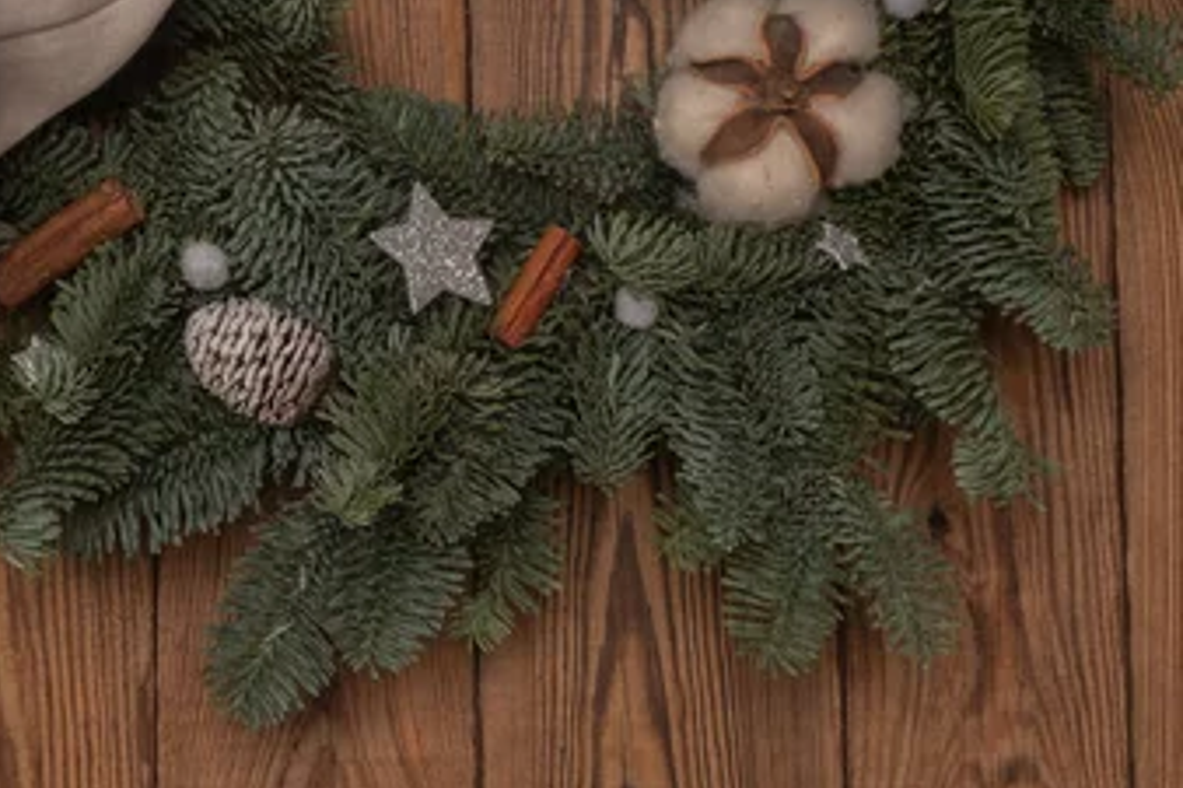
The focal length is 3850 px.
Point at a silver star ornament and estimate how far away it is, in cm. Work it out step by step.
Pixel: (435, 253)
Endpoints: (407, 215), (484, 306)
Span in pixels = √((484 - 407)² + (306 - 215)²) = 119 px
Actual span ≈ 4.0 cm
Depth = focal length × actual span / span in pixels = 3850 × 4.0 / 119 = 129.4 cm
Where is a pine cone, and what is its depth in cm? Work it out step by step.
Pixel: (257, 358)
Endpoints: (187, 327), (323, 386)
Span in pixels = √((323 - 187)² + (386 - 327)²) = 148 px
Actual span ≈ 4.9 cm
Depth = focal length × actual span / span in pixels = 3850 × 4.9 / 148 = 127.5 cm
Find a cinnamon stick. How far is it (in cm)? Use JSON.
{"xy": [64, 243], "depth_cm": 128.3}
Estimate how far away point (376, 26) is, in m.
1.374
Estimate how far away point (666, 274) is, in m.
1.285
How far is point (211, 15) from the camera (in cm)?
131.2
